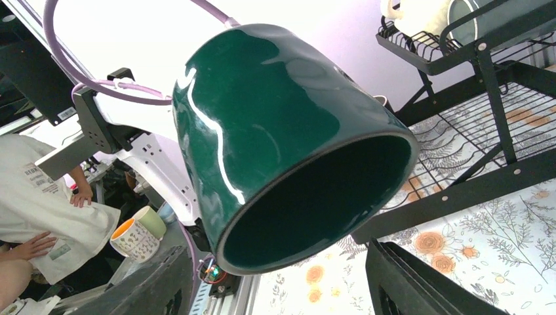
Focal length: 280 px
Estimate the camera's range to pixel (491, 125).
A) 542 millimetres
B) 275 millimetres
A) 542 millimetres
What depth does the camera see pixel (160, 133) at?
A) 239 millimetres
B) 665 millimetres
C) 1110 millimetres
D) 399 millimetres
D) 399 millimetres
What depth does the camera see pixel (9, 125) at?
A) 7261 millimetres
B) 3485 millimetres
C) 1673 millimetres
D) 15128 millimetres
B) 3485 millimetres
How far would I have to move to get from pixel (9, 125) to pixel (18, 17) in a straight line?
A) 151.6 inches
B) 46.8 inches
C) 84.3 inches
A) 151.6 inches
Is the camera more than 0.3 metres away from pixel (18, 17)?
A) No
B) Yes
B) Yes
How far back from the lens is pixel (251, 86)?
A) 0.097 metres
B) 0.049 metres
A) 0.097 metres
